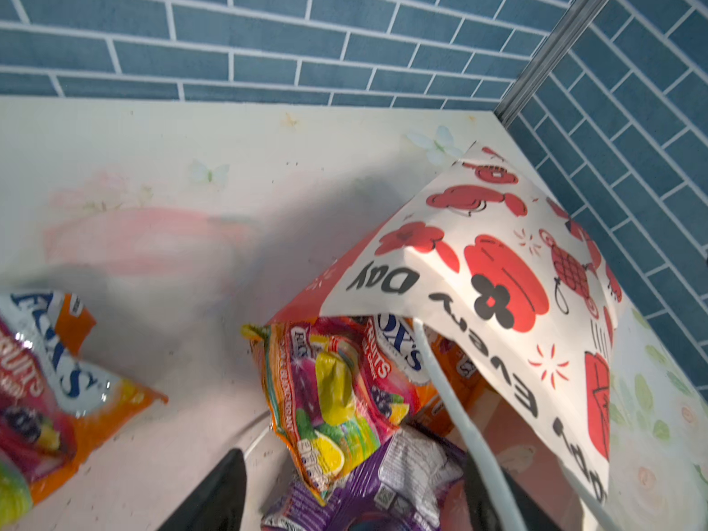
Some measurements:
(1) If someone behind the camera can't find the purple packet at <391, 496>, should I say check to the left or right of the fruit candy packet at <27, 408>?
(A) right (B) left
Solution: (A)
(2) If the wrist camera were remounted upside down, on which side of the fruit candy packet at <27, 408> would the gripper show up in its photos, right or left?
(A) left (B) right
Solution: (A)
(3) If rows were numbered upward starting from the bottom edge, which of the purple packet at <391, 496> or the fruit candy packet at <27, 408> would be in a lower-numbered row?
(A) the purple packet (B) the fruit candy packet
Solution: (A)
